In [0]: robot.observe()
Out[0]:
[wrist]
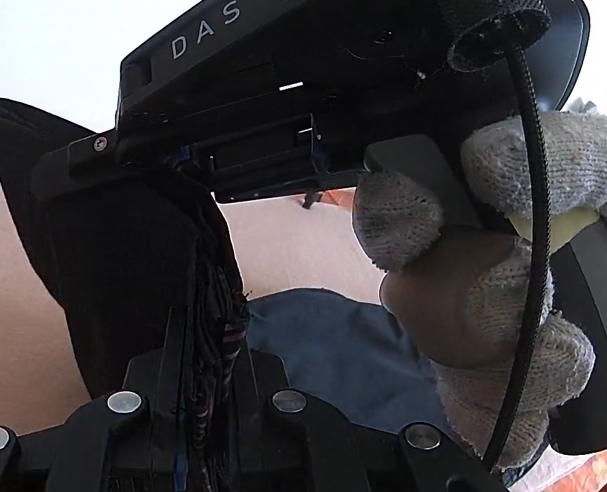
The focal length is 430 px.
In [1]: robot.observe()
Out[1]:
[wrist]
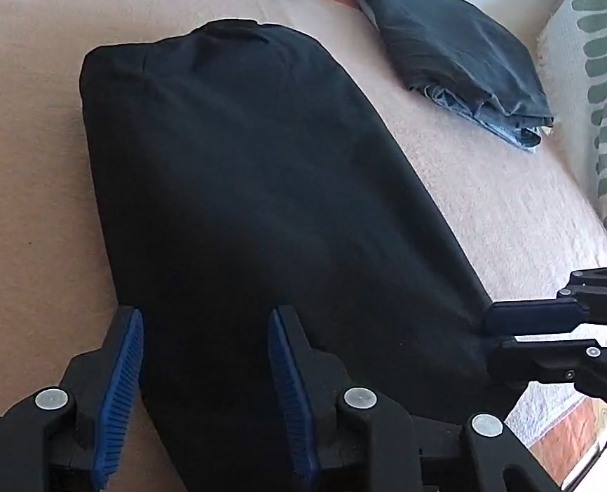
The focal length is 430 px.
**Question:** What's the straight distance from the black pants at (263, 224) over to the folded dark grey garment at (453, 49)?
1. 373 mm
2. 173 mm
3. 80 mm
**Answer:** 1.

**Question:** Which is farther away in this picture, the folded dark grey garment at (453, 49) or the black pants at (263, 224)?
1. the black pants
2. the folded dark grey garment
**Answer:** 2.

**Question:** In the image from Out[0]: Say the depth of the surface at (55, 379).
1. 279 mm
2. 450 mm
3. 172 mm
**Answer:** 1.

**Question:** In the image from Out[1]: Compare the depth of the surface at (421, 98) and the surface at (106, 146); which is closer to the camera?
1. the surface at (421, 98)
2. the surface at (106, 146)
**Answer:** 2.

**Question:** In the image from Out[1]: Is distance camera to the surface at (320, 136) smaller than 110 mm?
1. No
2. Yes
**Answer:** 1.

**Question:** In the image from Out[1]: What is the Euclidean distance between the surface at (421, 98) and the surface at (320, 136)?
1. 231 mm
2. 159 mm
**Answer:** 1.

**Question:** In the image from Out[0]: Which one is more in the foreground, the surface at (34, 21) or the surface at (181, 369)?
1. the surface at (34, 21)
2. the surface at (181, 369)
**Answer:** 2.

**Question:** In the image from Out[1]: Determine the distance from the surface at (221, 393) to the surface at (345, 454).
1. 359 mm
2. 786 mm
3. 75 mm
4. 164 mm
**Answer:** 3.

